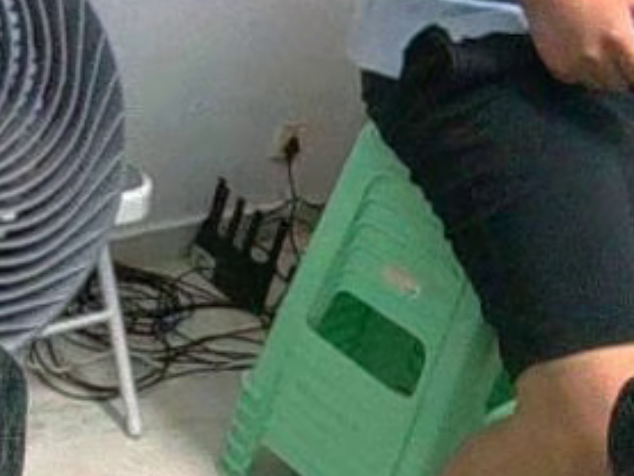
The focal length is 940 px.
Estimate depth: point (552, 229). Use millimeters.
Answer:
879
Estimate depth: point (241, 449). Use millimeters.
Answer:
1256
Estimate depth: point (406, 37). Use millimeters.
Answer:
985
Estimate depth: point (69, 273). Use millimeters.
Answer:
524
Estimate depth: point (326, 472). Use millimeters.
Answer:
1171
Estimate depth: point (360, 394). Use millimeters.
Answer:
1129
